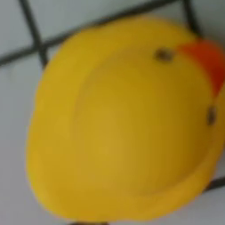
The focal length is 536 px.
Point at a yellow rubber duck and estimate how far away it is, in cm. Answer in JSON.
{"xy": [132, 121], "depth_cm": 10.2}
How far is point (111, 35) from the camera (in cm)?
12.7
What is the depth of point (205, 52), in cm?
11.6
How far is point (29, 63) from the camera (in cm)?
14.8
